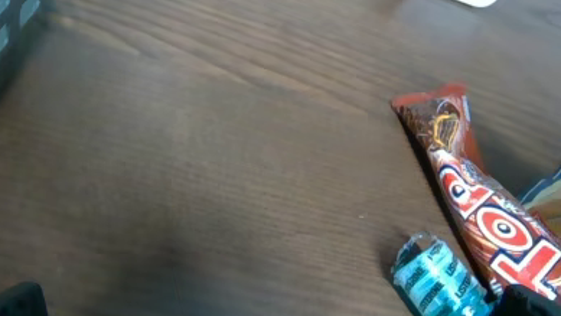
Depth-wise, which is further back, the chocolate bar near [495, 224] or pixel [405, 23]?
For the chocolate bar near [495, 224] versus pixel [405, 23], the deeper object is pixel [405, 23].
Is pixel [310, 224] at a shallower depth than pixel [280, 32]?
Yes.
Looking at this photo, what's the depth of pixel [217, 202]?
The depth of pixel [217, 202] is 24 cm.
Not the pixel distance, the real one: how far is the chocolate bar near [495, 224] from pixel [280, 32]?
The chocolate bar near [495, 224] and pixel [280, 32] are 19 cm apart.
